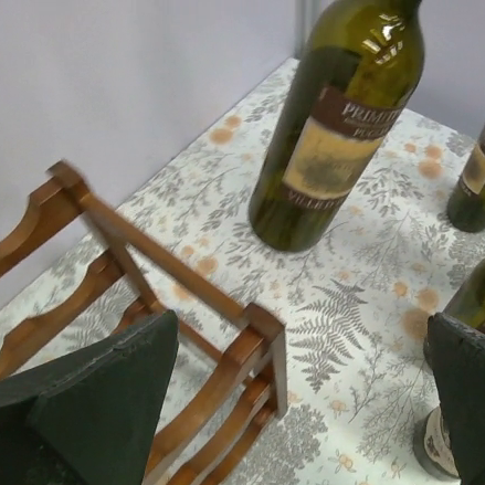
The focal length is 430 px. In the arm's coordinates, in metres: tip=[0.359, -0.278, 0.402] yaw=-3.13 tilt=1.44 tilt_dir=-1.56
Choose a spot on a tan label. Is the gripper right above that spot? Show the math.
Tan label: at (344, 130)
Spot straight below the gripper: (294, 473)
Offset right in the picture ≈ 0.026 m
Offset up in the picture ≈ 0.151 m
Picture right, in the arm's axes = (cos(yaw), sin(yaw)) = (cos(-3.13), sin(-3.13)) = (-1.000, -0.012)
Picture up, in the arm's axes = (-sin(yaw), cos(yaw)) = (0.012, -1.000)
Move = offset right · picture right + offset up · picture up = 0.026 · (-1.000, -0.012) + 0.151 · (0.012, -1.000) = (-0.024, -0.151) m
Goal = tip + move = (0.359, -0.278) + (-0.024, -0.151) = (0.335, -0.429) m
Distance to move = √((-0.024)² + (-0.151)²) = 0.153 m
Lined up (within 0.02 m)? 0.153 ≥ 0.02, so no
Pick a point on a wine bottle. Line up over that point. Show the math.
Wine bottle: at (359, 72)
Spot straight below the gripper: (294, 473)
Offset right in the picture ≈ 0.031 m
Offset up in the picture ≈ 0.159 m
Picture right, in the arm's axes = (cos(yaw), sin(yaw)) = (cos(-3.13), sin(-3.13)) = (-1.000, -0.012)
Picture up, in the arm's axes = (-sin(yaw), cos(yaw)) = (0.012, -1.000)
Move = offset right · picture right + offset up · picture up = 0.031 · (-1.000, -0.012) + 0.159 · (0.012, -1.000) = (-0.029, -0.159) m
Goal = tip + move = (0.359, -0.278) + (-0.029, -0.159) = (0.330, -0.437) m
Distance to move = √((-0.029)² + (-0.159)²) = 0.162 m
Lined up already (within 0.02 m)? 0.162 ≥ 0.02, so no
